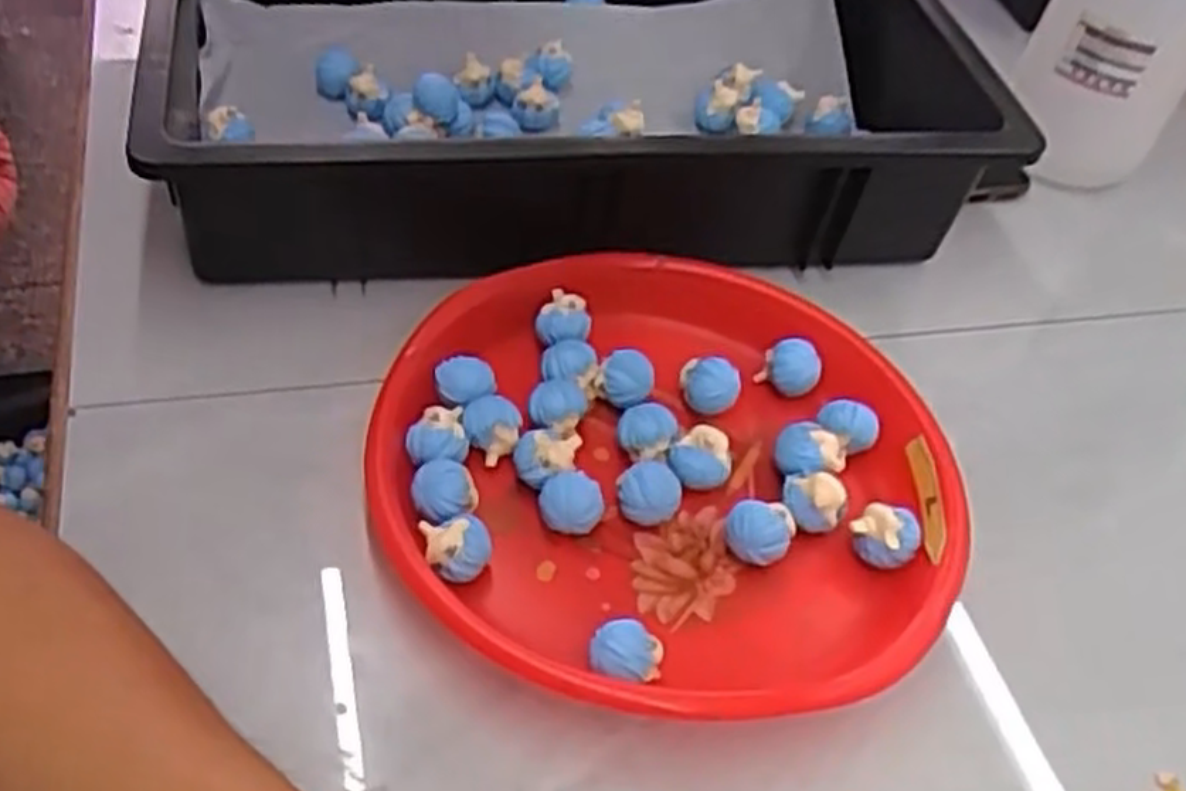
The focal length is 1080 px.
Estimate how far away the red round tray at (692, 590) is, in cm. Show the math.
Edge pixels: (365, 493), (967, 493)
True size ≈ 27.3 cm
Apparent size = 967 − 365 = 602 px
Depth = focal length × true size / apparent size = 1080 × 27.3 / 602 = 49.0 cm
